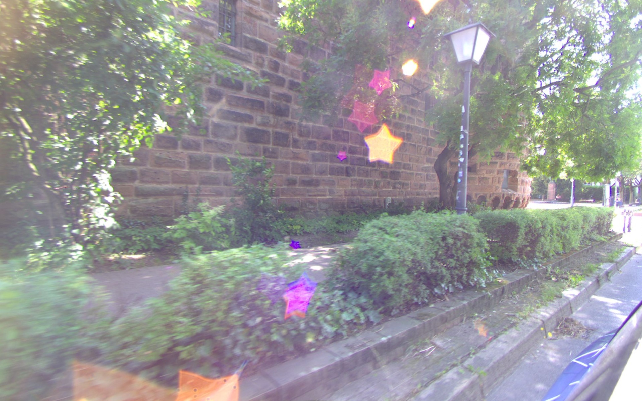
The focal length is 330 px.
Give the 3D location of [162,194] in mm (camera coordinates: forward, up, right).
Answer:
(7900, 44, -3673)

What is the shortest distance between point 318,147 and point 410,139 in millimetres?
5482

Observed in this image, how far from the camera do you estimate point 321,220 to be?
10.3 meters

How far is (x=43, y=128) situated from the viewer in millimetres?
4812

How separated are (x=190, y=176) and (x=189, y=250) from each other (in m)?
2.66

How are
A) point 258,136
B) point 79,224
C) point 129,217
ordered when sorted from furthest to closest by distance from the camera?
point 258,136 → point 129,217 → point 79,224

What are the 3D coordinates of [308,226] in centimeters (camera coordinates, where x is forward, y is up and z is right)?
(890, -78, -23)

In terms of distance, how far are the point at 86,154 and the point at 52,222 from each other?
113 centimetres

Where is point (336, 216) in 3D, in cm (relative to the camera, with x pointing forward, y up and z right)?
(1068, -60, 63)

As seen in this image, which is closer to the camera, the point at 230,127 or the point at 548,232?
the point at 548,232

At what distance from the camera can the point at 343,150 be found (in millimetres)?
12024

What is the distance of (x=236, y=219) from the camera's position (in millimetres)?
7628

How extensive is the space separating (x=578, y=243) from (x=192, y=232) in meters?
8.28

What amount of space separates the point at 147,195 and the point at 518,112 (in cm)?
796

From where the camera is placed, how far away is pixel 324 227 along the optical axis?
364 inches

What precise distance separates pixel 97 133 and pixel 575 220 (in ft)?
28.6

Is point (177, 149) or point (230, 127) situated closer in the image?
point (177, 149)

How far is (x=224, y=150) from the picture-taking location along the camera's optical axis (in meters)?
8.93

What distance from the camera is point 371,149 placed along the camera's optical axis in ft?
42.6

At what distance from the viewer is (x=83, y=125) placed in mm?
4668

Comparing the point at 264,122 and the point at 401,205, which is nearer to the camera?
the point at 264,122

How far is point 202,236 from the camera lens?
242 inches

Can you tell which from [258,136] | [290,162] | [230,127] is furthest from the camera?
[290,162]
